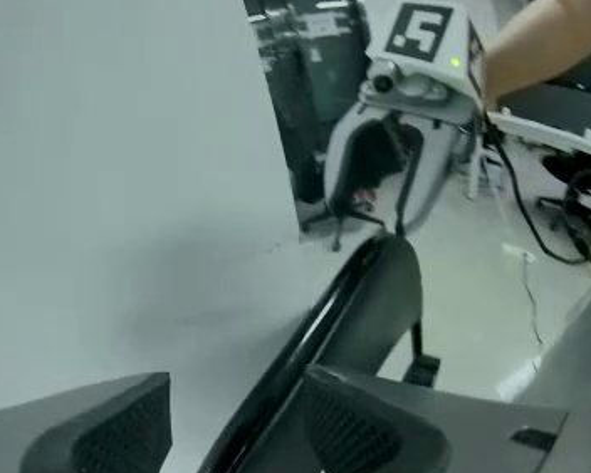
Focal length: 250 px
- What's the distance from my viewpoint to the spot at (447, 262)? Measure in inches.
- Estimated at 61.1 inches.
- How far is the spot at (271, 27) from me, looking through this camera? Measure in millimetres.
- Roughly 2070 millimetres from the viewpoint.
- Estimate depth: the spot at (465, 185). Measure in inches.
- The depth is 91.2 inches.
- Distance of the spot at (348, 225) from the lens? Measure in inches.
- Roughly 80.5 inches.
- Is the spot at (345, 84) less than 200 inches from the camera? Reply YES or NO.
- YES
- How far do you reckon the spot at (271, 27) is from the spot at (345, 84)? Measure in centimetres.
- Around 94.1 centimetres.
